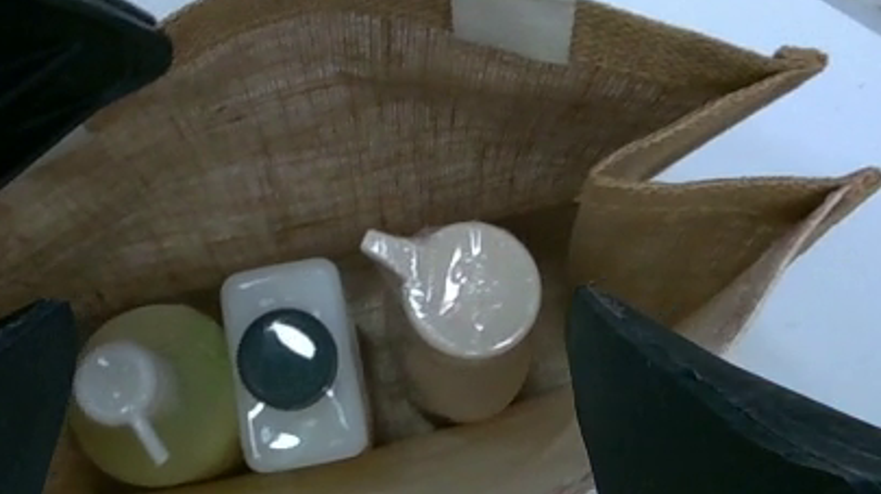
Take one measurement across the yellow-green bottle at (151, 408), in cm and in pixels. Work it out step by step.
Physical size ≈ 6.7 cm
Edge pixels: (141, 310), (159, 486)
Size in pixels = √((159 − 141)² + (486 − 310)²) = 177 px
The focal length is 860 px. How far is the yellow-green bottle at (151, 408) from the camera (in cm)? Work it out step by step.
Distance from the camera = focal length × physical size ÷ size in pixels = 860 × 6.7 ÷ 177 = 32.6 cm
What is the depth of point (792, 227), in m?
0.235
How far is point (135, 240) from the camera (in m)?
0.374
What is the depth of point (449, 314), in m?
0.288
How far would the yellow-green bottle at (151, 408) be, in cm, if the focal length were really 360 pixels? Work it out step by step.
Distance from the camera = focal length × physical size ÷ size in pixels = 360 × 6.7 ÷ 177 = 13.6 cm
